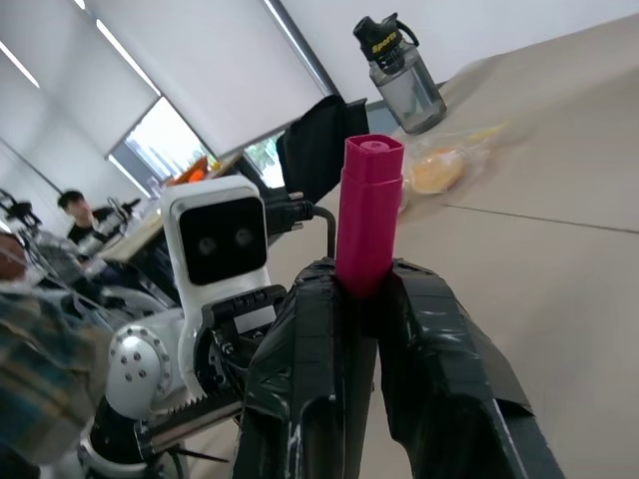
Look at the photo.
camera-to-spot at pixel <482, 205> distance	40.7 centimetres.
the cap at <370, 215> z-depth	7.7 centimetres.
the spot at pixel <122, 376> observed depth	26.5 centimetres.
